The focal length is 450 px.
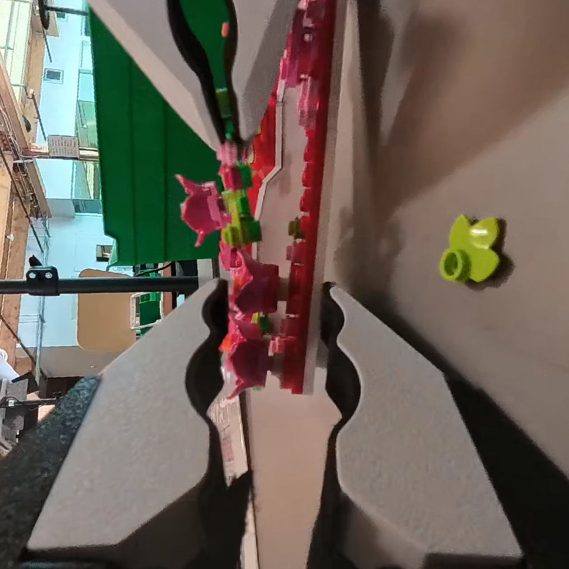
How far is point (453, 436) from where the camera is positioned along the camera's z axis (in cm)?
7.9

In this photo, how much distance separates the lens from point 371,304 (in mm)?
139

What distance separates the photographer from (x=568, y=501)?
0.223 feet

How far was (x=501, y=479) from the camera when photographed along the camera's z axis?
0.234 feet

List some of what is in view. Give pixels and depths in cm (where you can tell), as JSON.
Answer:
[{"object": "green board", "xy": [150, 143], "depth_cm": 37.5}, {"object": "lego build", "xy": [304, 213]}]

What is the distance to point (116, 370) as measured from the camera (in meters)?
0.093

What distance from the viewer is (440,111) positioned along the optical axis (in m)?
0.112
